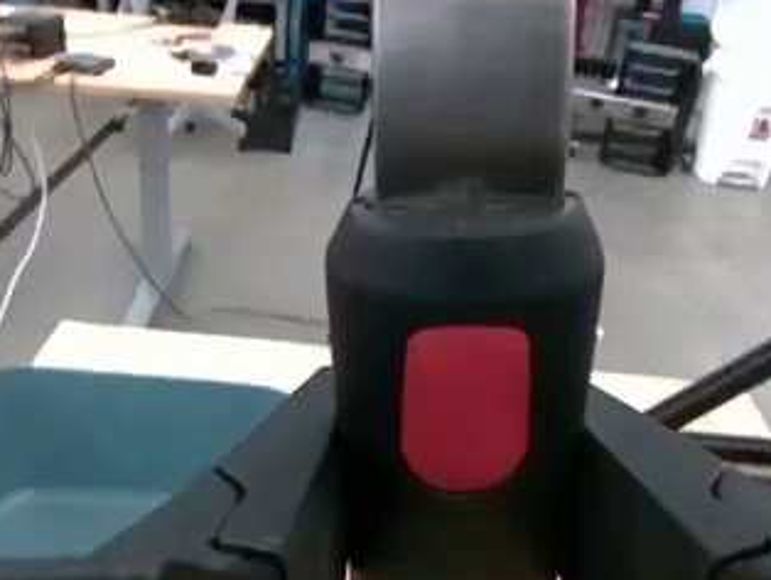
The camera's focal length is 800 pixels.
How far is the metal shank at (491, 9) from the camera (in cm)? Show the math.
Real size ≈ 1.9 cm
Opposite edges: (374, 9), (573, 9)
Size in pixels = 573 − 374 = 199 px
Distance from the camera = focal length × real size ÷ size in pixels = 800 × 1.9 ÷ 199 = 7.6 cm
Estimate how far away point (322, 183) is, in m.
3.530
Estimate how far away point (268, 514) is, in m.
0.067
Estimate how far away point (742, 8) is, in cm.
356.6
